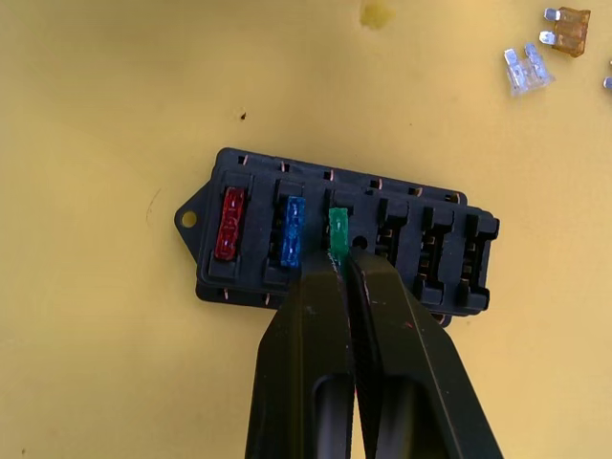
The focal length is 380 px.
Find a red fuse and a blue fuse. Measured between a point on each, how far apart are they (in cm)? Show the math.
Red fuse: at (228, 234), depth ≈ 10.6 cm
Blue fuse: at (294, 210), depth ≈ 10.8 cm
Gap in the image plane ≈ 2.0 cm
Depth gap = 10.8 - 10.6 = 0.2 cm
Distance = √(gap in the image plane² + depth gap²) = √(2.0² + 0.2²) = 2.0 cm
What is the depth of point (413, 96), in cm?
14.3
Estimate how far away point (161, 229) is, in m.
0.13
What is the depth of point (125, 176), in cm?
12.4
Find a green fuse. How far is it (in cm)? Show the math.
Position in the image: (338, 215)
Edge pixels: (338, 207), (339, 262)
Size in the image = √((339 - 338)² + (262 - 207)²) = 55 px
Actual size ≈ 1.5 cm
Distance = focal length × actual size / size in the image = 380 × 1.5 / 55 = 10.4 cm
